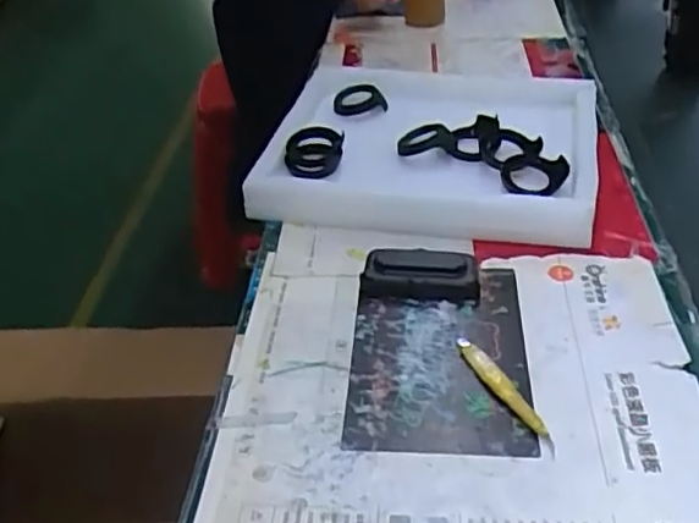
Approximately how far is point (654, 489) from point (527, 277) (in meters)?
0.24

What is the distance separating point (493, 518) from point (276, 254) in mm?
345

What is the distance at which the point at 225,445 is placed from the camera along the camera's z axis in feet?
1.84

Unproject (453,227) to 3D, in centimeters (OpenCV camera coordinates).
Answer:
(10.5, -3.4, 73.2)

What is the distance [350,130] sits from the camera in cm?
88.4

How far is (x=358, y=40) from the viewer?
3.991ft

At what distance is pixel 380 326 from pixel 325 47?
712 mm

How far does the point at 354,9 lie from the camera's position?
1.30 meters

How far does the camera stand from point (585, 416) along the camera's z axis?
553 millimetres

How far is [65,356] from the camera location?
1.28 metres

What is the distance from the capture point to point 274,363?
24.21 inches

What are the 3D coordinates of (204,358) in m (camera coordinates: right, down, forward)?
(-0.241, 0.162, 1.219)

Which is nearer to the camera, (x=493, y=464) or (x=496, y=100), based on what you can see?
(x=493, y=464)

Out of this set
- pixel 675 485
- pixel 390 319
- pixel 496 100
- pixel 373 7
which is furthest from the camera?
pixel 373 7

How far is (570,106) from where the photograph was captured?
3.005 feet

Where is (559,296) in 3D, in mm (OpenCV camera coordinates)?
(191, 32, 665)

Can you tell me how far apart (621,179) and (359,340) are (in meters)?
0.36

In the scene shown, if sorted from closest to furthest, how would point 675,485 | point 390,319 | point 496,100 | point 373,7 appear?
1. point 675,485
2. point 390,319
3. point 496,100
4. point 373,7

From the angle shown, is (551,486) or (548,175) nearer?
(551,486)

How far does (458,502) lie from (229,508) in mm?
161

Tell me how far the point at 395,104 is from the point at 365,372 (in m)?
0.45

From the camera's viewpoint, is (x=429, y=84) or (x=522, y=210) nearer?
(x=522, y=210)

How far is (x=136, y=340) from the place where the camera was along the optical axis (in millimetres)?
1273
